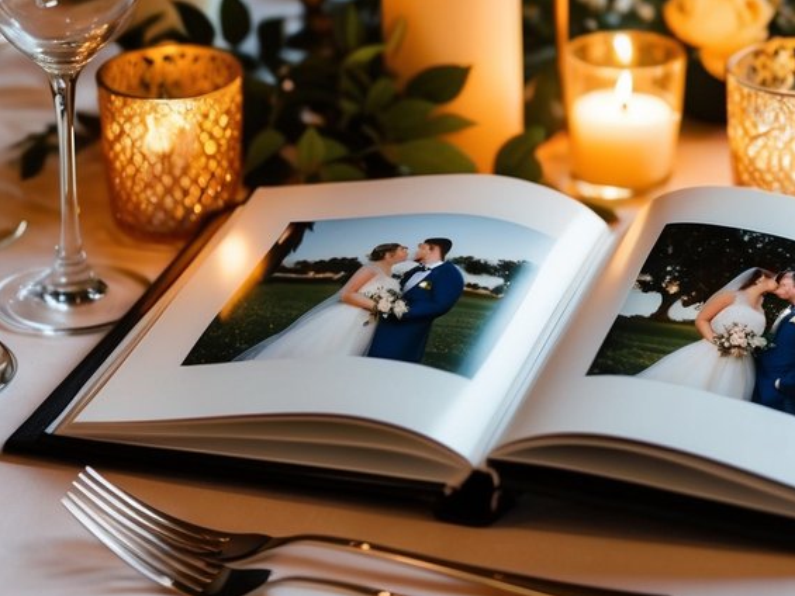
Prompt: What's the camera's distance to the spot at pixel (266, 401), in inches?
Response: 36.7

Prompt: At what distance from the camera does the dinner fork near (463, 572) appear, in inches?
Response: 34.6

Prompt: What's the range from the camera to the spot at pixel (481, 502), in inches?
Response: 36.0

